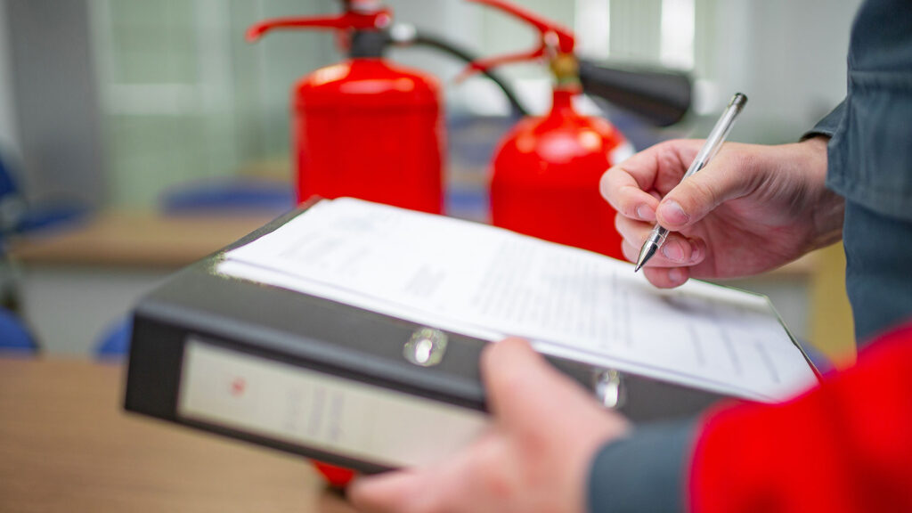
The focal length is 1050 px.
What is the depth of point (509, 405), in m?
0.44
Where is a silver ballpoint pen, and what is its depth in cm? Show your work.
Location: (696, 167)
Edges: (634, 271), (742, 94)
Span in the image = √((742 - 634)² + (271 - 94)²) = 207 px
True span ≈ 12.6 cm
Depth = focal length × true span / span in the image = 1050 × 12.6 / 207 = 63.9 cm
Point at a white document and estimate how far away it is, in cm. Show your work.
Location: (528, 294)
Edges: (232, 253), (806, 362)
Span in the image = √((806 - 232)² + (362 - 253)²) = 584 px
True span ≈ 30.7 cm
Depth = focal length × true span / span in the image = 1050 × 30.7 / 584 = 55.2 cm
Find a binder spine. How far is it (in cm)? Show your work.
Location: (291, 417)
Edges: (129, 357), (463, 444)
Span in the image = √((463 - 129)² + (444 - 357)²) = 345 px
True span ≈ 15.1 cm
Depth = focal length × true span / span in the image = 1050 × 15.1 / 345 = 46.0 cm
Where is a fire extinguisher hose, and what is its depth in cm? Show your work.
Location: (454, 51)
Edges: (394, 26), (527, 111)
Span in the image = √((527 - 394)² + (111 - 26)²) = 158 px
True span ≈ 13.9 cm
Depth = focal length × true span / span in the image = 1050 × 13.9 / 158 = 92.4 cm
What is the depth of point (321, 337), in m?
0.46
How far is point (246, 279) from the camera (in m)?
0.50
